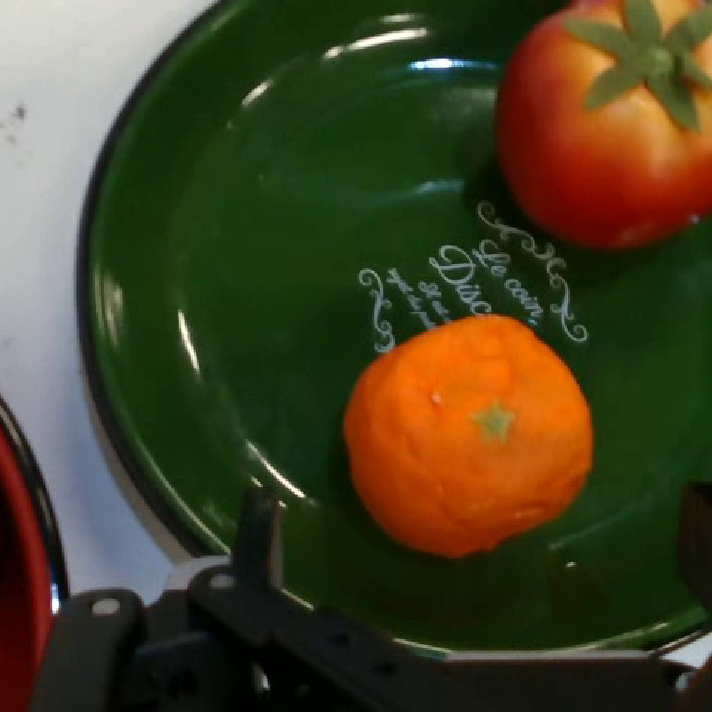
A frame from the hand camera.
What's the camera depth reading for the tomato seen at column 634, row 119 in inches?
=> Around 9.1 inches
Verify: width of the mandarin seen at column 469, row 433 > 1 inch?
=> Yes
Between the mandarin seen at column 469, row 433 and the tomato seen at column 634, row 119, how far is it in inches?
=> Around 3.6 inches
